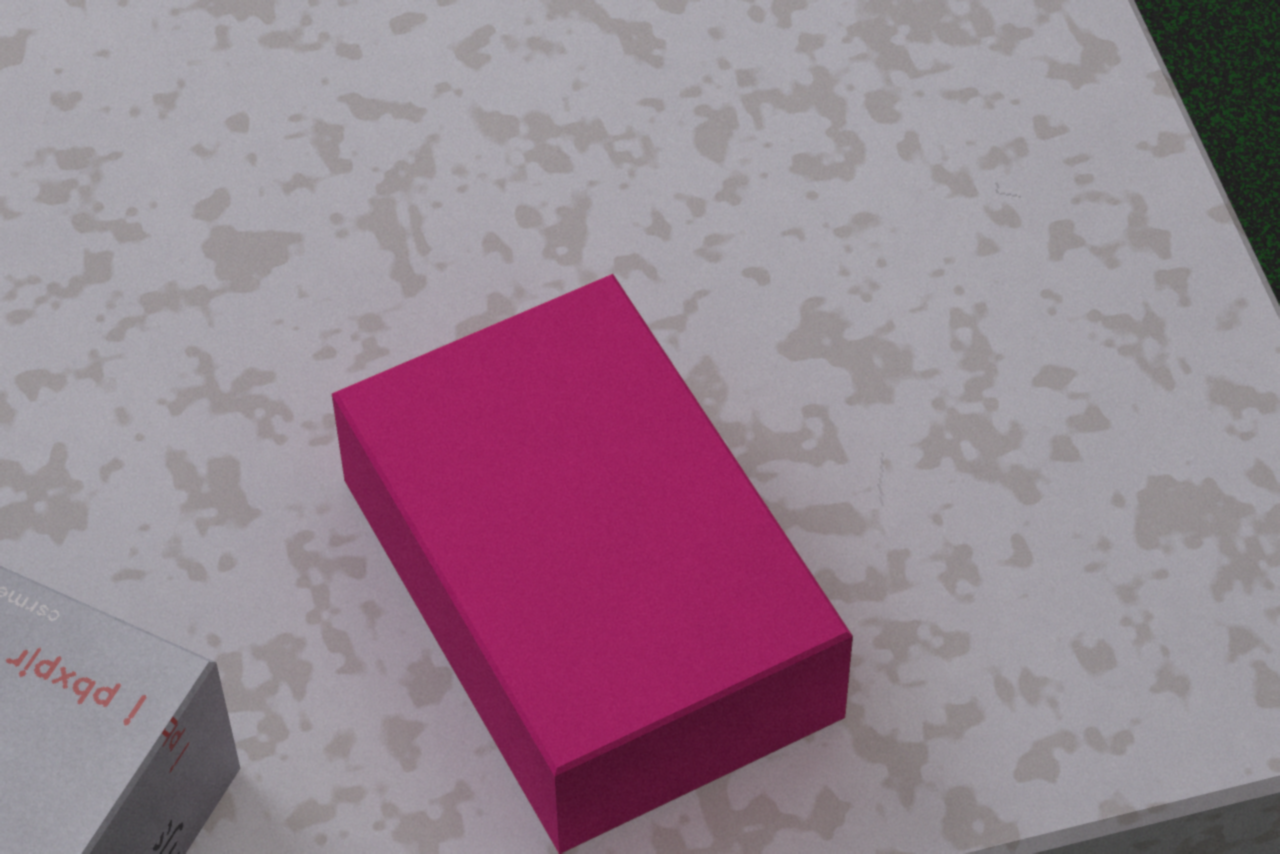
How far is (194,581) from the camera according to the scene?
54.4 cm

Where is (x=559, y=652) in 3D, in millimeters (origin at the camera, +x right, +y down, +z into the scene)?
(-13, 36, 503)

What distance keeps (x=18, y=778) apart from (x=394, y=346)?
12.3 centimetres

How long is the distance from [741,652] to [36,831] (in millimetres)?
112

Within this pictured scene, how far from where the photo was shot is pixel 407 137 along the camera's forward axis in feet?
1.967

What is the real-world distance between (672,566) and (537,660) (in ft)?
0.090

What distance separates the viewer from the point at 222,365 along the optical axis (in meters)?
0.570

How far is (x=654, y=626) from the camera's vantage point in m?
0.506

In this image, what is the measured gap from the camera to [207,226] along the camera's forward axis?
588 mm

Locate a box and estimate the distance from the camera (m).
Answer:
(592,560), 0.513 m

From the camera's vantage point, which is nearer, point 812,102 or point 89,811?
point 89,811

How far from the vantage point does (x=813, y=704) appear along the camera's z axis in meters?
0.518

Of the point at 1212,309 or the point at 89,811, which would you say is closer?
the point at 89,811

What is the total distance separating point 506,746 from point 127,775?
6.6 centimetres

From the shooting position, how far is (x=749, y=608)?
508mm

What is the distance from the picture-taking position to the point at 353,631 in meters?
0.539

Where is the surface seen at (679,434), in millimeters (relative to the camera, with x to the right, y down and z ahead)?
(7, 1, 527)

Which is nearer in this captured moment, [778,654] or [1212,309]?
[778,654]
